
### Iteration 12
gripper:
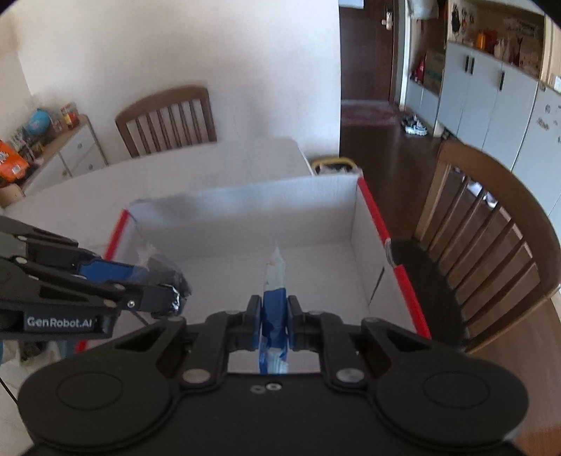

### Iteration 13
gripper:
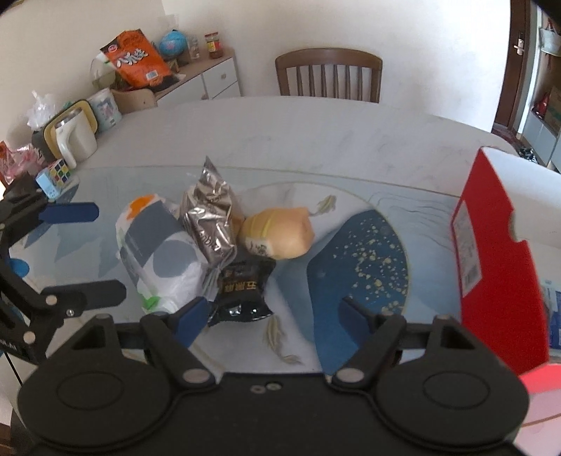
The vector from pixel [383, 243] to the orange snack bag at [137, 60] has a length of 86.4 cm.
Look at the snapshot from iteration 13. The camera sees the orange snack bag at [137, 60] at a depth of 59.6 cm.
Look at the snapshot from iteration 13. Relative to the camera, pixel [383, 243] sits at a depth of 26.3 cm.
